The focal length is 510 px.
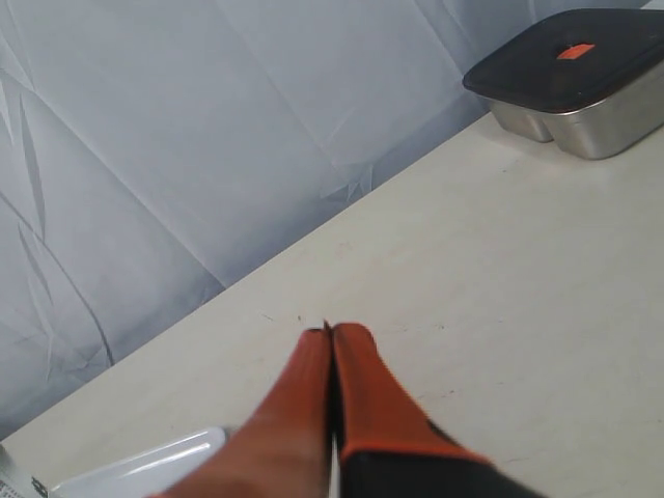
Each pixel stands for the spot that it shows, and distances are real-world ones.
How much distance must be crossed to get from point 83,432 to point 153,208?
0.999ft

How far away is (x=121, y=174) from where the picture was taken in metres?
0.72

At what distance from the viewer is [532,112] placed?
518mm

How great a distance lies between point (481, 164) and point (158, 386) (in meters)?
0.46

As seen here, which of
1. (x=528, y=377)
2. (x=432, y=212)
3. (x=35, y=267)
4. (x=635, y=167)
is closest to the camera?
(x=528, y=377)

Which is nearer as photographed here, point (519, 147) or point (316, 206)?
point (519, 147)

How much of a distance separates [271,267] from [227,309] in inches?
3.18

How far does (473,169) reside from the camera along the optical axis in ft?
1.97

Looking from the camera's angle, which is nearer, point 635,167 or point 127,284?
point 635,167

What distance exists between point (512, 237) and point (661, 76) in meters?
0.19

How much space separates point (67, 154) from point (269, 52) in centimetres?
30.5

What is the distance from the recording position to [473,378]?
0.37m

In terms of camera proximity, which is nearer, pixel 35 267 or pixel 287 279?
pixel 287 279

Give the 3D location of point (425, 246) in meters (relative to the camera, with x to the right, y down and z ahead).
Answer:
(0.099, 0.019, 0.532)

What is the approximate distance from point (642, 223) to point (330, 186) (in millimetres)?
446

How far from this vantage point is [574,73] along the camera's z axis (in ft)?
1.64

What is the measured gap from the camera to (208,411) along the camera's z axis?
1.675 ft

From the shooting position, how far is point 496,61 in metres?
0.63

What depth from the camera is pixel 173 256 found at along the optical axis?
78.4 centimetres

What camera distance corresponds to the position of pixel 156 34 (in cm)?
64.6

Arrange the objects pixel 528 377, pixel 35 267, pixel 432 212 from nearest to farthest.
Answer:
1. pixel 528 377
2. pixel 432 212
3. pixel 35 267

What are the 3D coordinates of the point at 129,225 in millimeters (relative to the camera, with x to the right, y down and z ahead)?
(-295, -4, 753)

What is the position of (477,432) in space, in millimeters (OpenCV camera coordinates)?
(95, 131, 332)
